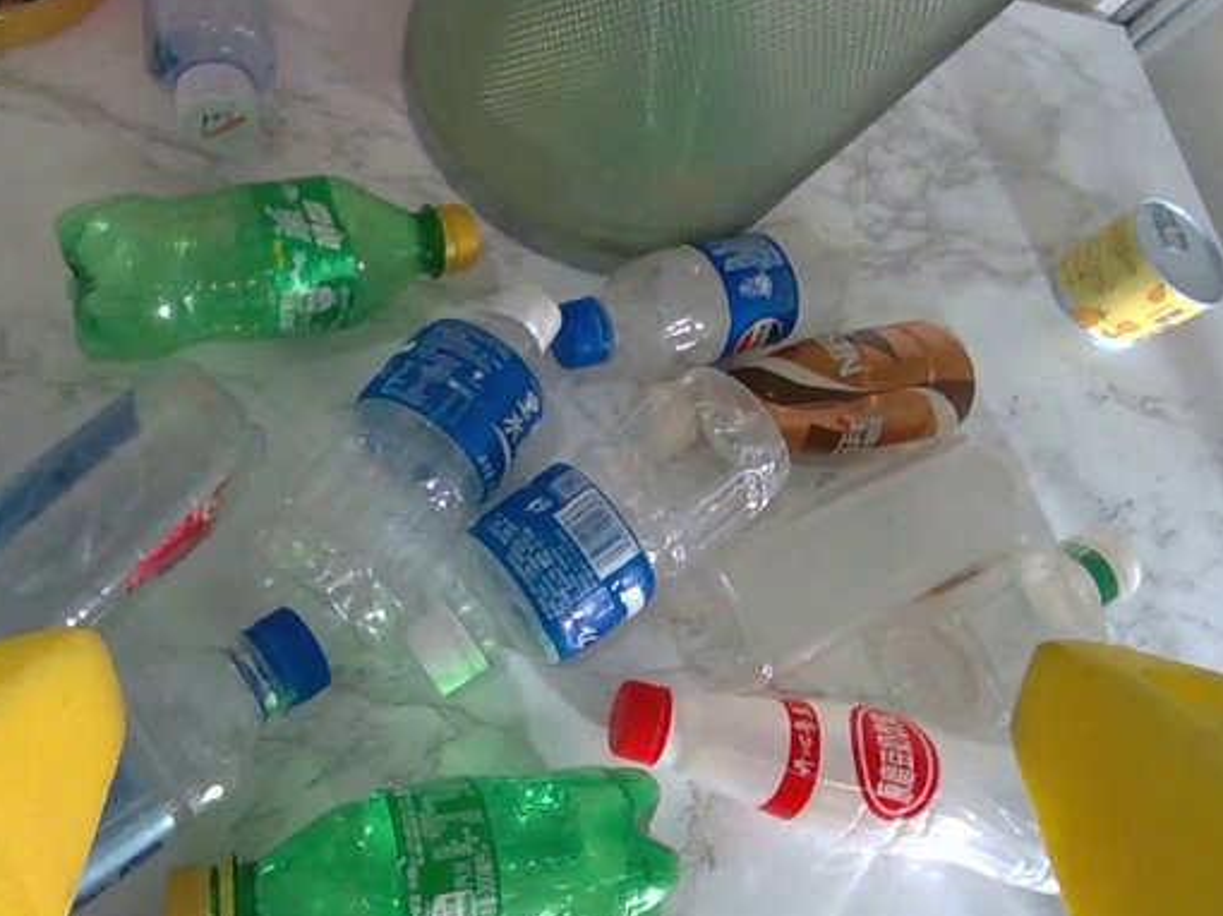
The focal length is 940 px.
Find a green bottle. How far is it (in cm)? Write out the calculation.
Pixel: (430, 864)
Opposite edges: (168, 895), (678, 859)
Size in pixels = sqrt((678 - 168)^2 + (895 - 859)^2) = 511 px
Actual size: about 16.1 cm
Depth = focal length * actual size / size in pixels = 940 * 16.1 / 511 = 29.6 cm
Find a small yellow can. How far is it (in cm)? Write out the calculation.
Pixel: (1142, 274)
Opposite edges: (1070, 315), (1212, 235)
Size in pixels = sqrt((1212 - 1070)^2 + (315 - 235)^2) = 163 px
Actual size: about 9.7 cm
Depth = focal length * actual size / size in pixels = 940 * 9.7 / 163 = 55.9 cm
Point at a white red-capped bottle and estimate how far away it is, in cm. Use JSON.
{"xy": [802, 751], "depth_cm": 35.8}
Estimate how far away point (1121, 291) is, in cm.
56.4
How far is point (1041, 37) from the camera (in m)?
0.72
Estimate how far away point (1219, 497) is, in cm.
58.0
